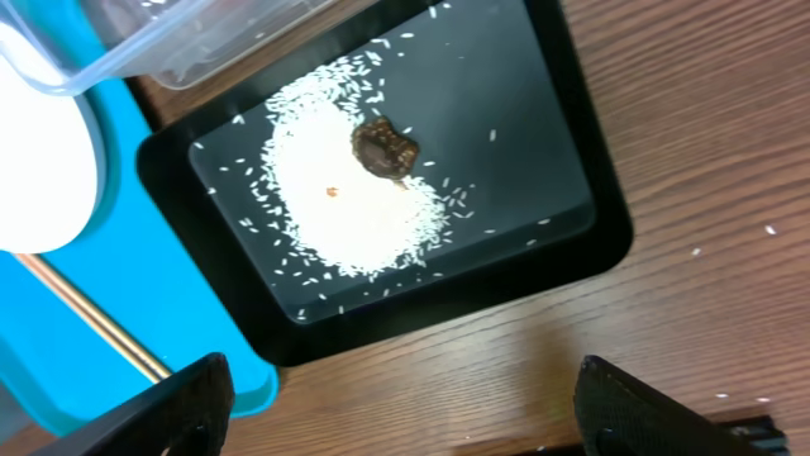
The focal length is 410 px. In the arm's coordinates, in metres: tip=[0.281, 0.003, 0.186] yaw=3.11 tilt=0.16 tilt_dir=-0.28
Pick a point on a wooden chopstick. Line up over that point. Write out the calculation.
Wooden chopstick: at (105, 327)
Spot straight below the gripper: (448, 169)
Error right in the picture ~ -0.303 m
Error up in the picture ~ -0.159 m
Picture right, in the arm's axes = (cos(yaw), sin(yaw)) = (cos(3.11), sin(3.11)) = (-1.000, 0.032)
Picture up, in the arm's axes = (-sin(yaw), cos(yaw)) = (-0.032, -1.000)
Move = error right * picture right + error up * picture up = -0.303 * (-1.000, 0.032) + (-0.159) * (-0.032, -1.000) = (0.308, 0.149) m
Target = tip + move = (0.281, 0.003) + (0.308, 0.149) = (0.589, 0.152) m
Length of the move = sqrt(0.308**2 + 0.149**2) = 0.342 m
Lined up already (within 0.02 m)? 0.342 >= 0.02, so no
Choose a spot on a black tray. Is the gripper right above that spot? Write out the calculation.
Black tray: at (535, 176)
Spot straight below the gripper: (448, 169)
Error right in the picture ~ 0.056 m
Error up in the picture ~ -0.002 m
Picture right, in the arm's axes = (cos(yaw), sin(yaw)) = (cos(3.11), sin(3.11)) = (-1.000, 0.032)
Picture up, in the arm's axes = (-sin(yaw), cos(yaw)) = (-0.032, -1.000)
Move = error right * picture right + error up * picture up = 0.056 * (-1.000, 0.032) + (-0.002) * (-0.032, -1.000) = (-0.056, 0.004) m
Target = tip + move = (0.281, 0.003) + (-0.056, 0.004) = (0.225, 0.007) m
Length of the move = sqrt((-0.056)**2 + 0.004**2) = 0.056 m
Lined up (within 0.02 m)? 0.056 >= 0.02, so no
